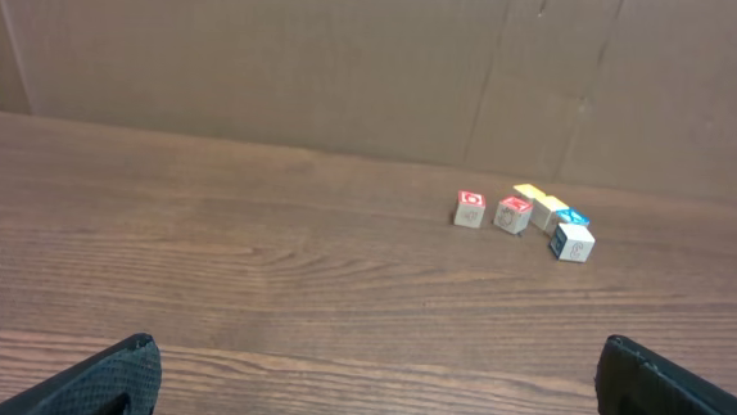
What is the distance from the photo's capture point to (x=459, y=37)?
0.541 metres

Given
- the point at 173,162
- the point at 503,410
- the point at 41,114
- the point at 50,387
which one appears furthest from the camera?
the point at 41,114

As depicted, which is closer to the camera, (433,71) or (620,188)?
(433,71)

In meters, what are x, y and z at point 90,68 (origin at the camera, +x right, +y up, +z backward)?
(-0.384, 0.192, -0.576)

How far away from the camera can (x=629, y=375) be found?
0.251 ft

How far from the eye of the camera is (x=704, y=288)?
43.7cm

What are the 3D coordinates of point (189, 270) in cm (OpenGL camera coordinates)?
(-15.3, -5.4, -35.6)

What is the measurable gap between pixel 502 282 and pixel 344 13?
0.380 m

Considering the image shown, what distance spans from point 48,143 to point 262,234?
13.12 inches

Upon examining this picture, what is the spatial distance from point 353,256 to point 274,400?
16.7 centimetres

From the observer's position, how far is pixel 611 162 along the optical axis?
624 millimetres

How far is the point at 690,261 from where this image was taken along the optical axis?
1.578ft

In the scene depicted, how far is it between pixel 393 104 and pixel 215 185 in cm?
26.4

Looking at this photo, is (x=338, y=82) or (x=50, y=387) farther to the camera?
(x=338, y=82)

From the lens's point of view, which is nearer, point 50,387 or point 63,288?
point 50,387

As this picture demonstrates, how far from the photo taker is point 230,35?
54.8 cm

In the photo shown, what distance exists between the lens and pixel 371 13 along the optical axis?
0.530m

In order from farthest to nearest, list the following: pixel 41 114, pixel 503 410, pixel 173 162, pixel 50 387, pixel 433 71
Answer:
pixel 41 114
pixel 433 71
pixel 173 162
pixel 503 410
pixel 50 387

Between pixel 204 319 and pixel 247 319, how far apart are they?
3.1 centimetres

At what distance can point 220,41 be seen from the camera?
55.2 centimetres

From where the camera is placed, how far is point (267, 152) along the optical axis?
0.588m

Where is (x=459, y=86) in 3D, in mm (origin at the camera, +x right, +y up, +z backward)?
(124, 166, -572)

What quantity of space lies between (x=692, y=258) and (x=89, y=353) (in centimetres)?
61.0
